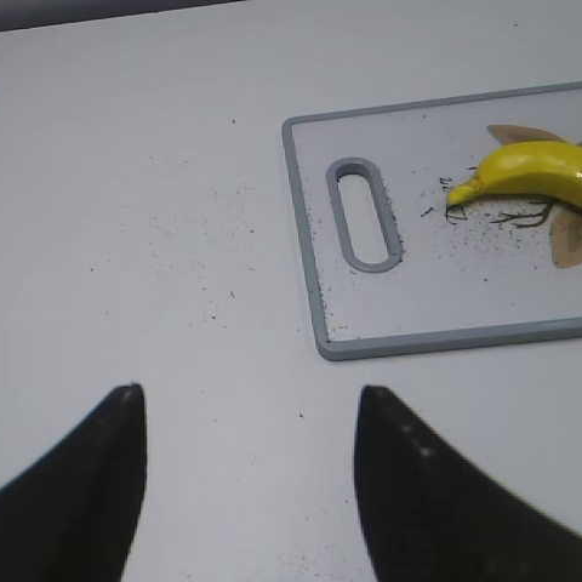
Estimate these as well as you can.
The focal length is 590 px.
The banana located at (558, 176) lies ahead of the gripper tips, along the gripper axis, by 296 millimetres.
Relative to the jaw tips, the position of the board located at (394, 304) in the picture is higher.
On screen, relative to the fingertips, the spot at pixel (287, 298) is higher.
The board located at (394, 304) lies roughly 278 millimetres from the fingertips.
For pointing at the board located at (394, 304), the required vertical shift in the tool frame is down.
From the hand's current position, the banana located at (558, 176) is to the right.
